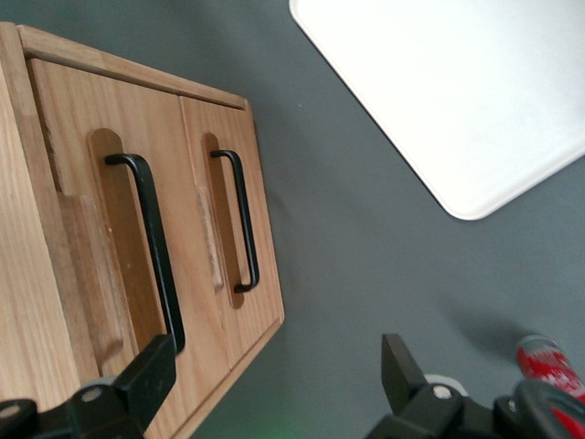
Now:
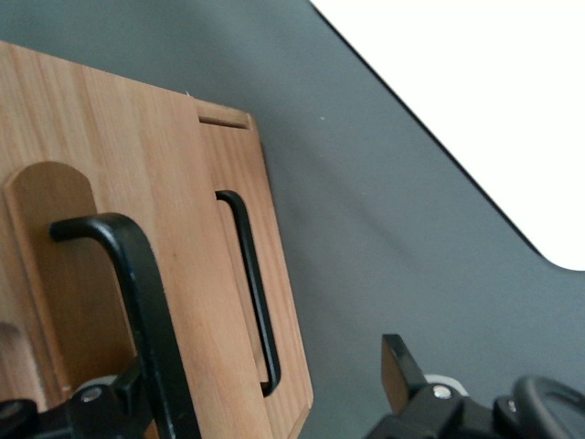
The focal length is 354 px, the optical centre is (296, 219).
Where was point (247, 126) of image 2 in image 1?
[244, 108]
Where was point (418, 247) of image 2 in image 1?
[363, 203]
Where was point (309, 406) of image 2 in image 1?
[280, 322]
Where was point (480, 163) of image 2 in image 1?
[407, 143]
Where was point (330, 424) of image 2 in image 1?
[296, 339]
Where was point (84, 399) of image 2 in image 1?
on the gripper
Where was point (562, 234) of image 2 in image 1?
[458, 195]
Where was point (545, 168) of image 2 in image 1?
[449, 149]
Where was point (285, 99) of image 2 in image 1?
[273, 89]
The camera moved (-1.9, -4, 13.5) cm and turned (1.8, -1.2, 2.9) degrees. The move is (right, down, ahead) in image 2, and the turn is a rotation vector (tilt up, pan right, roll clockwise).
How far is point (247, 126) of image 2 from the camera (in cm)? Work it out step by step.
Same point in image 1: (244, 108)
Lens distortion: small
Corrected for the turn = (244, 108) rotated by (-1.8, 1.2, -2.9) degrees = (247, 123)
Parallax in y = 123 - 126 = -3 px, too small to triangulate
Depth ~ 37.6 cm
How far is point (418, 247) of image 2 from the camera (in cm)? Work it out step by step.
Same point in image 1: (363, 203)
Lens distortion: small
Corrected for the turn = (363, 203) rotated by (-1.8, 1.2, -2.9) degrees = (370, 211)
Parallax in x = 370 - 418 = -48 px
Pixels from centre = 370 - 296 = 74 px
Depth = (focal length * move right - pixels from centre * move ahead) / parallax = (354 * (-1.9) - 74 * 13.5) / (-48) = (-672.6 - 999) / (-48) = -1671.6 / (-48) = 34.8 cm
